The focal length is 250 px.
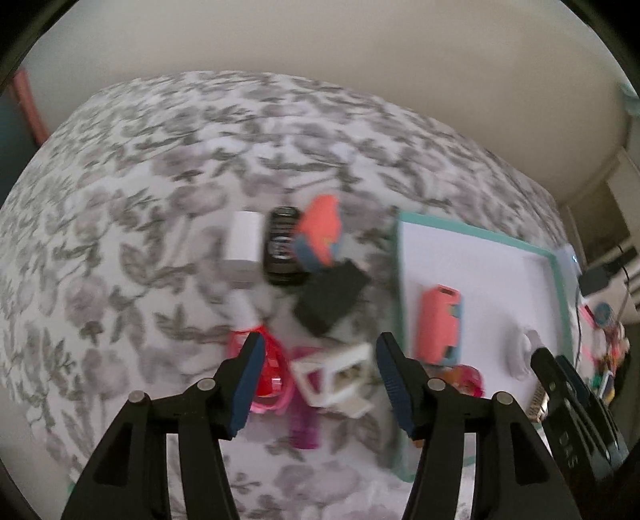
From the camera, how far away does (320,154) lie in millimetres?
264

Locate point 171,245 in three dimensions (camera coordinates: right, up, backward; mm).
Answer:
(-137, 28, -199)

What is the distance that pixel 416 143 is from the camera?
306mm

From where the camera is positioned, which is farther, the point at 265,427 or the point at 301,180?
the point at 301,180

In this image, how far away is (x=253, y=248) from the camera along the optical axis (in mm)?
167

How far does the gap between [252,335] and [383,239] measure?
169 millimetres

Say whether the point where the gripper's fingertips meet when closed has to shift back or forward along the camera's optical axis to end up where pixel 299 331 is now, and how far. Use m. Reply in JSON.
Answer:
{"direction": "forward", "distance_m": 0.058}

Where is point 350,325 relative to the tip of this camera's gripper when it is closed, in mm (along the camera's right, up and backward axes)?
(26, -6, -66)

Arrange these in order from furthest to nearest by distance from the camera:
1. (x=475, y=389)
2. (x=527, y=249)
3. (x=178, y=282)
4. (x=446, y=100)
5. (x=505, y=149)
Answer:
(x=505, y=149) > (x=446, y=100) > (x=527, y=249) > (x=178, y=282) > (x=475, y=389)

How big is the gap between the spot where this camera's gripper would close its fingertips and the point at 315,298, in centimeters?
3.4

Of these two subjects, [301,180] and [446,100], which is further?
[446,100]

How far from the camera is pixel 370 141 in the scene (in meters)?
0.290

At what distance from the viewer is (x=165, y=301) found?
0.589 ft

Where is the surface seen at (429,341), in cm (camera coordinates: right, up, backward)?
(8.9, -5.4, -17.8)

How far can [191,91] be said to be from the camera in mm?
306

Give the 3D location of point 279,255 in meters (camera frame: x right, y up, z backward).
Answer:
(-0.029, 0.014, -0.182)

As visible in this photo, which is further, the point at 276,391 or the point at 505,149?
the point at 505,149

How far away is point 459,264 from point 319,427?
0.210m

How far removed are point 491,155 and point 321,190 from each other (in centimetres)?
38.2

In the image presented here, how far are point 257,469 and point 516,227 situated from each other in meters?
0.431

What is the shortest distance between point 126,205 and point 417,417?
311 millimetres

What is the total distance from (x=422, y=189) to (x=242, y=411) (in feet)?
0.941

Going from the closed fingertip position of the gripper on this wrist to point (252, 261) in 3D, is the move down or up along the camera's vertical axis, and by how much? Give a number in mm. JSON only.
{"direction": "up", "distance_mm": 44}

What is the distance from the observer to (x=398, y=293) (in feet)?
0.627

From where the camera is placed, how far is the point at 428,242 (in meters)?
0.236

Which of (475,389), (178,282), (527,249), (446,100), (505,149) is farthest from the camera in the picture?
(505,149)

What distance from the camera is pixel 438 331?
0.180 m
